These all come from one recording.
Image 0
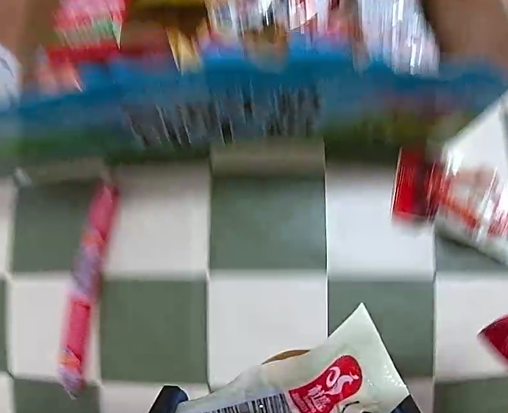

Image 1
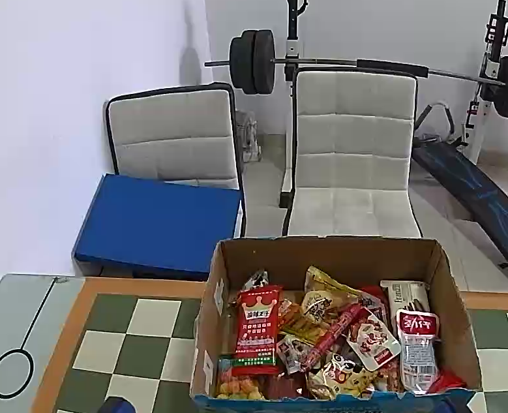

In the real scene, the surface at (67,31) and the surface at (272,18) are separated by 1328 mm, point to point.
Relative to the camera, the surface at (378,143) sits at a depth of 1239 mm.
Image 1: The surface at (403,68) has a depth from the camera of 1653 mm.
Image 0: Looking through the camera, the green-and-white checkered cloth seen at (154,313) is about 247 mm away.
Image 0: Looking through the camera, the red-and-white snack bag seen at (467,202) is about 254 mm away.
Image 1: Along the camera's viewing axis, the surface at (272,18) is 1975 mm out.
